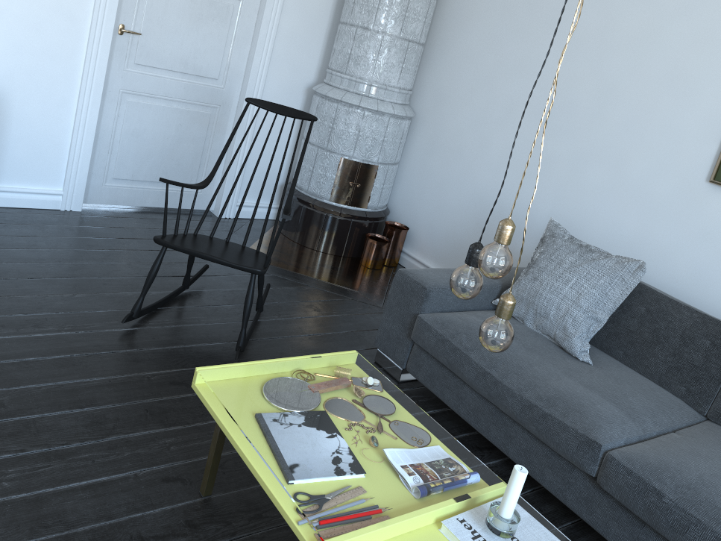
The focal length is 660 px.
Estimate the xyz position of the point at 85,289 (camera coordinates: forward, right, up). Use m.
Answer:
(3.09, -1.29, -0.08)

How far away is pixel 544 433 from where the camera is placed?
241 cm

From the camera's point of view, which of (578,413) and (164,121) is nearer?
(578,413)

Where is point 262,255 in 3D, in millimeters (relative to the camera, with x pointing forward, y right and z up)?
(3137, -465, 73)

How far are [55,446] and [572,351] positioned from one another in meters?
1.99

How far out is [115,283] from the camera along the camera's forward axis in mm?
3220

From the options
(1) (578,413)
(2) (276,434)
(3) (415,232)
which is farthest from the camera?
(2) (276,434)

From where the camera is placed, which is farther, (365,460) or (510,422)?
(365,460)

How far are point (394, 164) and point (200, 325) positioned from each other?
1982 mm

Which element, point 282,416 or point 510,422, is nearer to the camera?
point 510,422

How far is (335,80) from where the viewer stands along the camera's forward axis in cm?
426

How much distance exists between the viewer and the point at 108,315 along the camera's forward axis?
292 centimetres

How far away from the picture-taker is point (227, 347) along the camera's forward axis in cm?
294

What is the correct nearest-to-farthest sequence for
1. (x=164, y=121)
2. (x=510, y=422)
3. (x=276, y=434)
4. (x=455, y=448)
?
(x=510, y=422) → (x=164, y=121) → (x=276, y=434) → (x=455, y=448)

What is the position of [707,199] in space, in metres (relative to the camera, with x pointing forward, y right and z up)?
(3.08, 1.63, 0.33)

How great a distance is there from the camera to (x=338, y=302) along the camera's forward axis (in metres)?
3.76

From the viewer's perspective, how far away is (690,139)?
3.12 m

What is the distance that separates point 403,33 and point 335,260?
1.55 metres

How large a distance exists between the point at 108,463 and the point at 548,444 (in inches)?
58.0

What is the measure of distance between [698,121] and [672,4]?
24.1 inches

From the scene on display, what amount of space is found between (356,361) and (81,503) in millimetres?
10820

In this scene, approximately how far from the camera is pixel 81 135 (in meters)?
3.79

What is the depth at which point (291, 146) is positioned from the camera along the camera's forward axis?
472 centimetres
